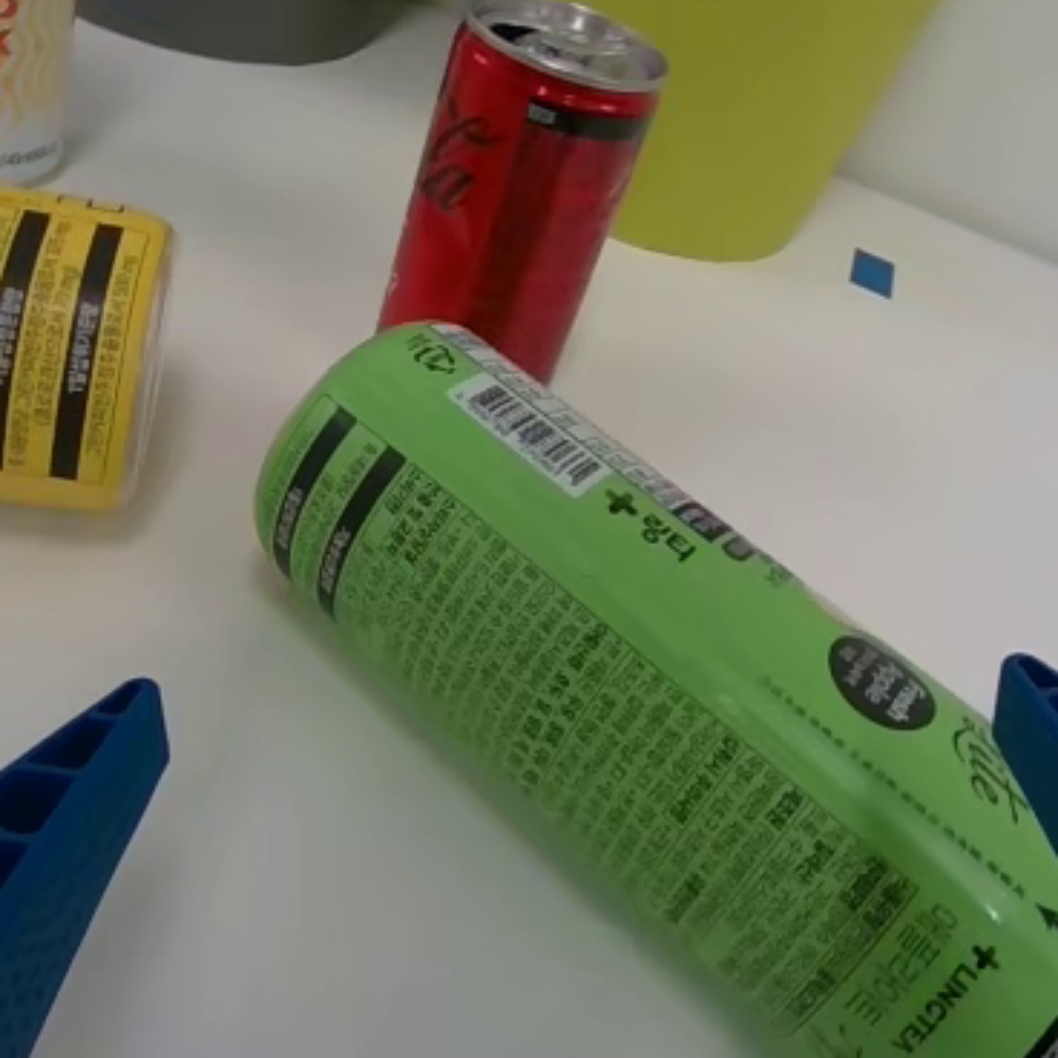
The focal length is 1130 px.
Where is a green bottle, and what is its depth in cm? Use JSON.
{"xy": [688, 746], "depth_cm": 18.0}
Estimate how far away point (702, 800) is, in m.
0.178
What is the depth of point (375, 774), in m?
0.216
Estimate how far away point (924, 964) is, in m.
0.163
